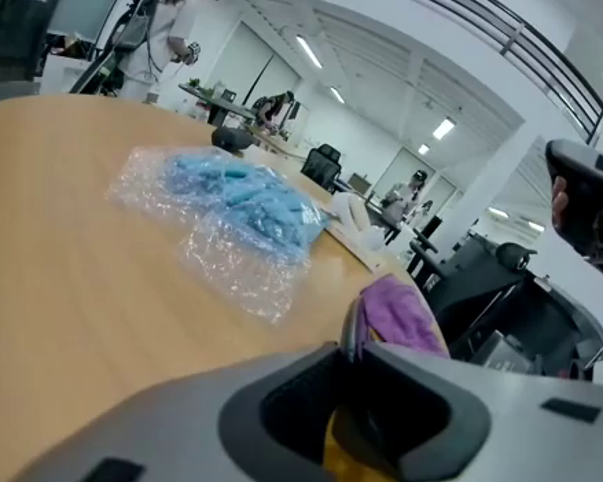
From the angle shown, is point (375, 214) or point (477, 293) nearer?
point (477, 293)

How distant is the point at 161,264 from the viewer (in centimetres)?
18.5

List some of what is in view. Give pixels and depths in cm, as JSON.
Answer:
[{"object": "cloth", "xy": [396, 309], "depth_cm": 25.7}]

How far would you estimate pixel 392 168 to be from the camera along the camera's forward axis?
4824mm

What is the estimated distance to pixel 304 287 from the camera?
25.3 cm

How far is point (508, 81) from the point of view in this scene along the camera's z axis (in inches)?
44.07

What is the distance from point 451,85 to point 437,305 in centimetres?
282.0

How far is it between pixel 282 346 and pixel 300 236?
146 mm

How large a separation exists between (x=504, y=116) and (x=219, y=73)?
528.4 centimetres

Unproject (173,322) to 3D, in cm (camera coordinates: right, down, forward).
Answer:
(-10.1, 6.1, 15.0)

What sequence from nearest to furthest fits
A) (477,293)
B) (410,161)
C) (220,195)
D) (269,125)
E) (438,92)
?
1. (220,195)
2. (477,293)
3. (438,92)
4. (269,125)
5. (410,161)

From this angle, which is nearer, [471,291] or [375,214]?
[471,291]

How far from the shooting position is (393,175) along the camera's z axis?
487.3cm

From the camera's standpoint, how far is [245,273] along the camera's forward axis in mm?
225

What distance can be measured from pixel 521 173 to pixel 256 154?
3.837m

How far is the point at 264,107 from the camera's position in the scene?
3.173 meters

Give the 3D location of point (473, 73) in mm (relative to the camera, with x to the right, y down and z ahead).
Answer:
(1620, -1743, 1280)

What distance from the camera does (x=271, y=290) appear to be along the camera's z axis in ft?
0.737
